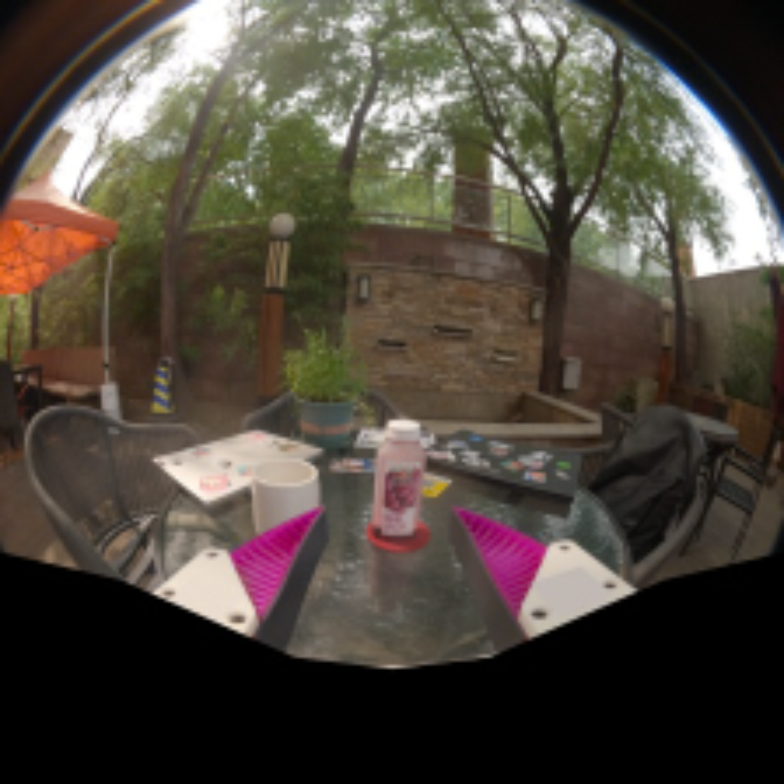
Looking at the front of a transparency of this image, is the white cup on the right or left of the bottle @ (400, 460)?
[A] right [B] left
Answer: B
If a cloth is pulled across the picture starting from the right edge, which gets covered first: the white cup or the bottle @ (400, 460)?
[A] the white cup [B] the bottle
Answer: B
